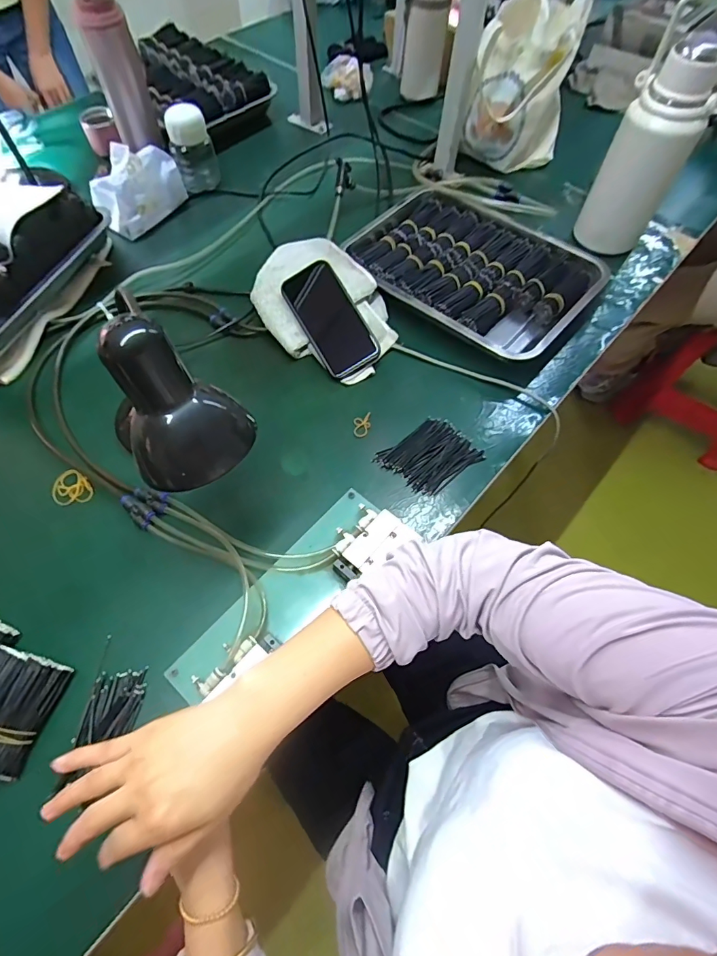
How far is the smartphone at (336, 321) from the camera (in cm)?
61.6
